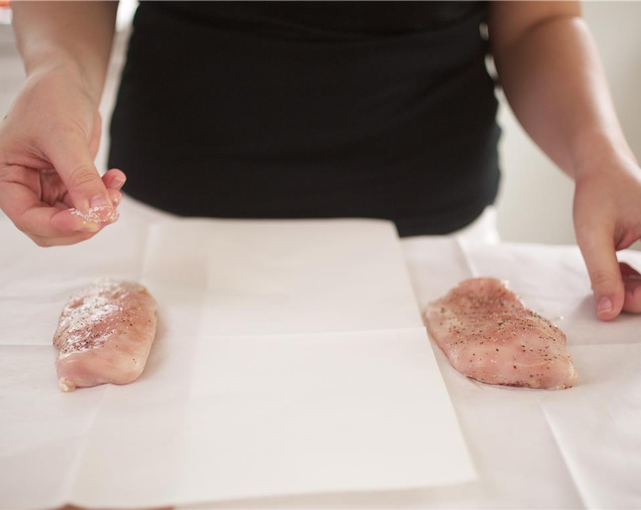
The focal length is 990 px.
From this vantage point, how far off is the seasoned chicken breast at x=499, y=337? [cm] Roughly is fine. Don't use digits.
seventy-five centimetres
